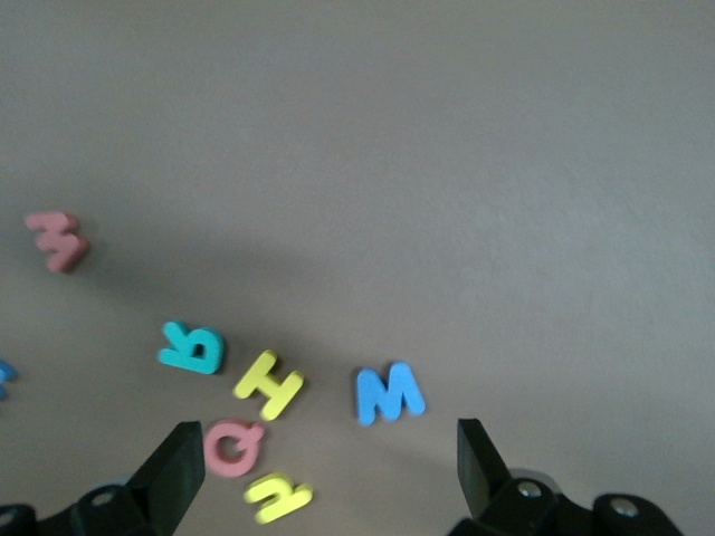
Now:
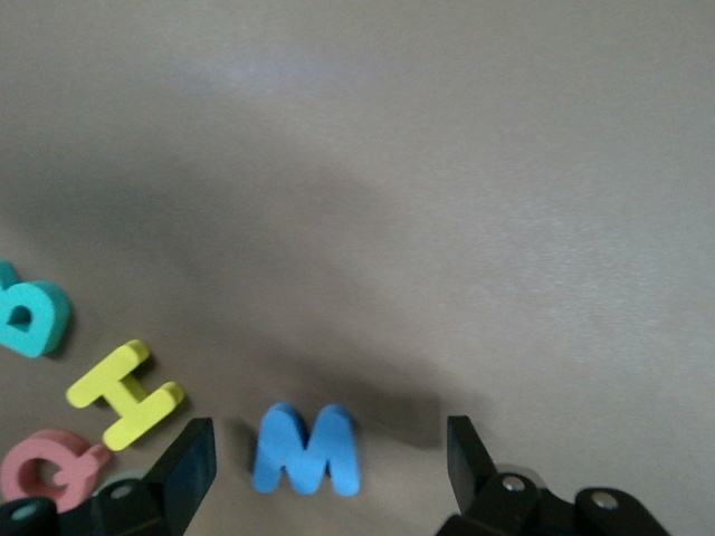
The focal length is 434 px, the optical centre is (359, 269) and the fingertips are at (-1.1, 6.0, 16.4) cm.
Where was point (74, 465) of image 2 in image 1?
[248, 435]
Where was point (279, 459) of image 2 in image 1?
[373, 400]
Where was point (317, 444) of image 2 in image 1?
[393, 387]
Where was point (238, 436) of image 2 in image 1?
[343, 394]
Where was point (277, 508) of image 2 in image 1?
[376, 435]
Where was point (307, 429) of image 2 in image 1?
[385, 380]
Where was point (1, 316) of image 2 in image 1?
[187, 352]
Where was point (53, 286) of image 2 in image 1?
[212, 329]
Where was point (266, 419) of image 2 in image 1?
[359, 378]
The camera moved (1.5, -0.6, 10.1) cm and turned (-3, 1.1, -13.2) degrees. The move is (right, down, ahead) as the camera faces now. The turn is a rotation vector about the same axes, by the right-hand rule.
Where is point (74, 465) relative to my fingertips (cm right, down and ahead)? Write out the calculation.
In image 1: (248, 435)
Lens distortion: small
Without the rotation = (248, 435) rotated by (3, -1.1, 13.2) degrees = (209, 380)
Parallax in x = 209 - 74 = 135 px
Pixels from centre = 209 - 359 = -150 px
Depth = (focal length * move right - pixels from centre * move ahead) / parallax = (434 * 1.5 - (-150) * 10.1) / 135 = (651 - (-1515)) / 135 = 2166 / 135 = 16.0 cm
Right of the camera ≈ -10.6 cm
Down from the camera ≈ 7.4 cm
Offset = (right, down, depth) - fingertips = (-10.6, 7.4, 16.0) - (-1.1, 6.0, 16.4) = (-9.5, 1.4, -0.4) cm
Is that point where the fingertips would close? no
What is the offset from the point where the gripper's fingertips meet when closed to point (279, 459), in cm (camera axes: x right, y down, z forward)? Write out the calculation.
In image 1: (373, 400)
Lens distortion: small
Without the rotation = (373, 400) rotated by (3, -1.1, 13.2) degrees = (337, 375)
Parallax in y = 375 - 459 = -84 px
Pixels from centre = 375 - 269 = 106 px
Depth = (focal length * move down - pixels from centre * move ahead) / parallax = (434 * (-0.6) - 106 * 10.1) / (-84) = (-260.4 - 1070.6) / (-84) = -1331 / (-84) = 15.8 cm
Right of the camera = (x - centre x) * depth / focal length = (279 - 359) * 15.8 / 434 = -2.9 cm
Down from the camera = (y - centre y) * depth / focal length = (459 - 269) * 15.8 / 434 = 6.9 cm
Offset = (right, down, depth) - fingertips = (-2.9, 6.9, 15.8) - (-1.1, 6.0, 16.4) = (-1.8, 0.9, -0.6) cm
Is that point where the fingertips would close? yes
